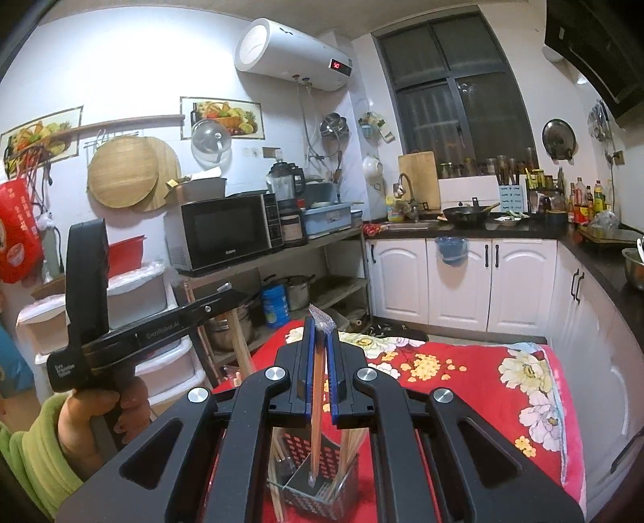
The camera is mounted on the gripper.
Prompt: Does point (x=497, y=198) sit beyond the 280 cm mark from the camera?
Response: No.

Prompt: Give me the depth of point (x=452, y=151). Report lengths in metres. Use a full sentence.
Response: Point (x=452, y=151) has a depth from the camera of 1.647 m.

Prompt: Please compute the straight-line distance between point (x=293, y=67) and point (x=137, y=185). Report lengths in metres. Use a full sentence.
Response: As the crow flies, point (x=293, y=67) to point (x=137, y=185) is 1.199 m.

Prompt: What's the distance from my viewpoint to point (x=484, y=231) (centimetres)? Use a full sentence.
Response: Measured from the camera, point (x=484, y=231) is 111.2 cm away.

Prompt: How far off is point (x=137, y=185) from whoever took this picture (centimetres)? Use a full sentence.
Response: The distance between the lens and point (x=137, y=185) is 88.3 cm.

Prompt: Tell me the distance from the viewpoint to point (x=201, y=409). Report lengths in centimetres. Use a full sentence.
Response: Along the camera's viewing axis, point (x=201, y=409) is 5.5 cm out.

